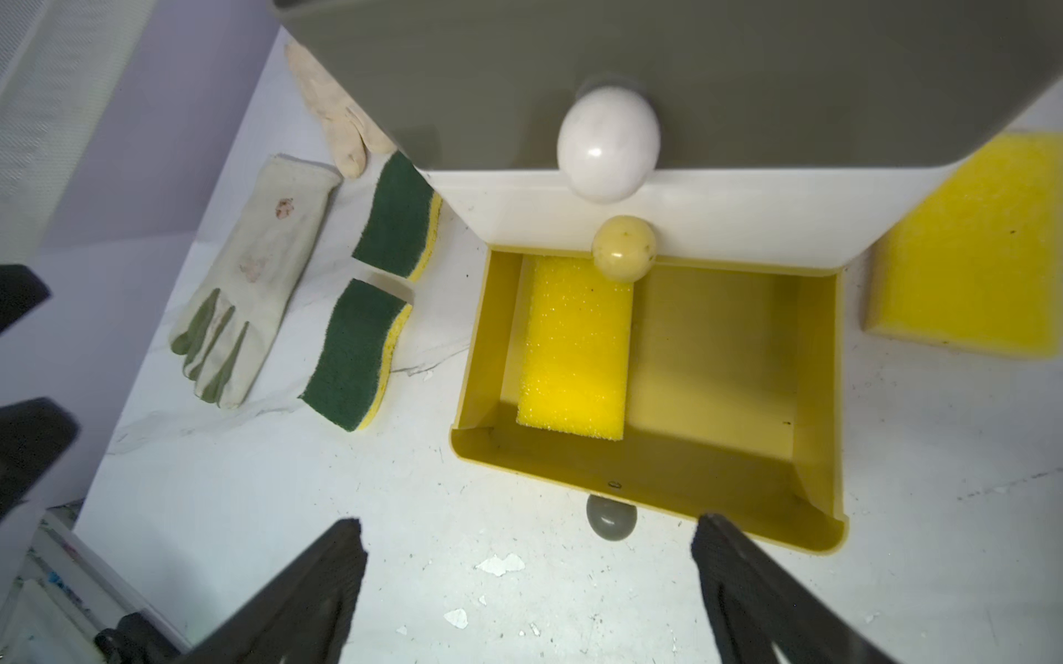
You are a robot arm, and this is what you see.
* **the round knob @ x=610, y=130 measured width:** 27 mm
